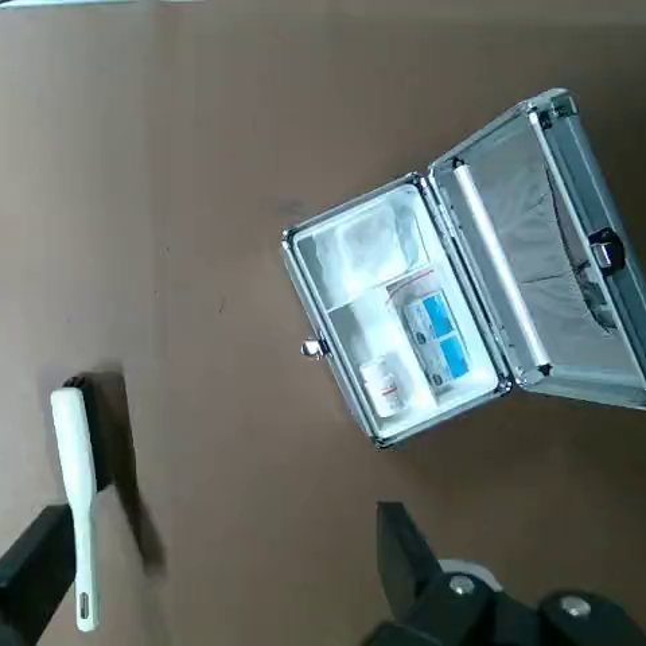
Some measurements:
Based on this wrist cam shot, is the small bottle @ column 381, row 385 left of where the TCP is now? no
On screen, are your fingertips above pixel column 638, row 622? yes
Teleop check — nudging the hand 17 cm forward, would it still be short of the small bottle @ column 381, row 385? yes
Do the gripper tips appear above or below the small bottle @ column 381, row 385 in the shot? below
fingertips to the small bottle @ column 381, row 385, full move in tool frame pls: 13.7 cm right / 5.5 cm down / 39.3 cm forward
